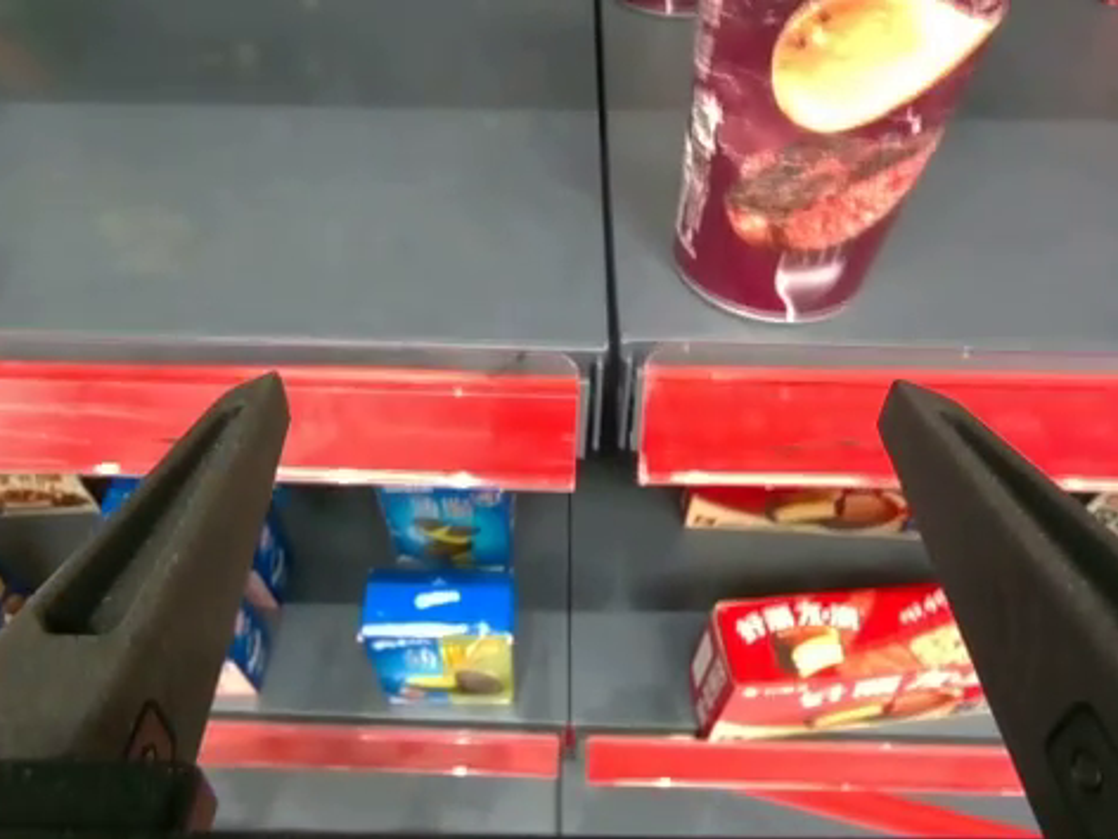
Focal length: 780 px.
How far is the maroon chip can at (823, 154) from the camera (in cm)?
21.4
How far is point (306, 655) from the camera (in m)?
0.593
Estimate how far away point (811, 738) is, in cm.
56.4
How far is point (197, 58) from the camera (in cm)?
35.6
